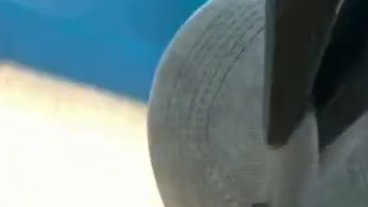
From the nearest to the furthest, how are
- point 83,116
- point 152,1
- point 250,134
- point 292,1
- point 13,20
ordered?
point 292,1, point 250,134, point 13,20, point 83,116, point 152,1

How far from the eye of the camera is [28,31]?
0.22 m

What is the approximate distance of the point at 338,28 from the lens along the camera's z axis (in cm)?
7.4

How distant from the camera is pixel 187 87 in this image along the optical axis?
0.386 feet

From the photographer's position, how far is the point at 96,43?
0.716ft

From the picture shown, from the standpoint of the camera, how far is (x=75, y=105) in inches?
9.82

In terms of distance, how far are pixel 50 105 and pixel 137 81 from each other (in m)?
0.05

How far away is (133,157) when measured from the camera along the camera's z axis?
24.9 cm

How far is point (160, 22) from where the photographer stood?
297 mm

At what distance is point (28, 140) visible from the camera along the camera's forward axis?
0.23m

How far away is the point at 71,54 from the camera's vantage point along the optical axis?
231 millimetres

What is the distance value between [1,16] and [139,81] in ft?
0.24

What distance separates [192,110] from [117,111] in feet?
0.49

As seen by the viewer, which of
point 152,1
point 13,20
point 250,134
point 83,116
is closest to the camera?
point 250,134

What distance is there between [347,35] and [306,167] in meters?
0.03

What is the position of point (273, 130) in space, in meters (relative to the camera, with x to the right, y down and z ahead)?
(0.020, 0.006, 0.087)

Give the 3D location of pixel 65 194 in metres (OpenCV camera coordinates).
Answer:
(-0.062, 0.049, 0.225)

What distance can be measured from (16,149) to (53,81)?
1.81 inches

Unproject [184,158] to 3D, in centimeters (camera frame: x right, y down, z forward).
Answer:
(0.0, 1.6, 11.9)

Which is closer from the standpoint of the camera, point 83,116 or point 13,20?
point 13,20

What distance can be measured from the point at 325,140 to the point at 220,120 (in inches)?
1.25

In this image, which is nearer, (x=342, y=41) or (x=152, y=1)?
(x=342, y=41)

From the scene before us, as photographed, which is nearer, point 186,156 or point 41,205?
point 186,156
